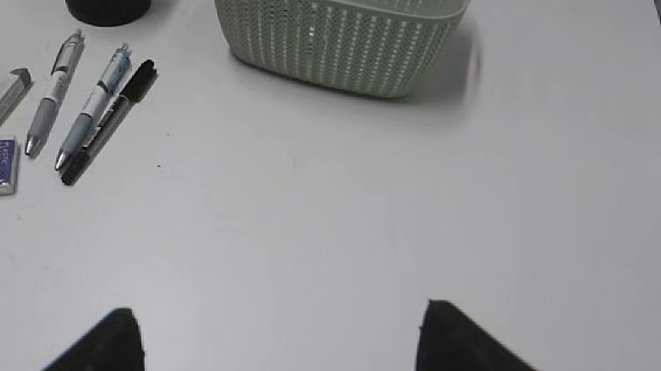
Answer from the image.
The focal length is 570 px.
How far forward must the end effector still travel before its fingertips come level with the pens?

355 mm

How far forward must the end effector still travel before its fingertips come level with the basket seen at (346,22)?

346 mm

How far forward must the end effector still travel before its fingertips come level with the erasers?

299 mm

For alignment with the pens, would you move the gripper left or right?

Left

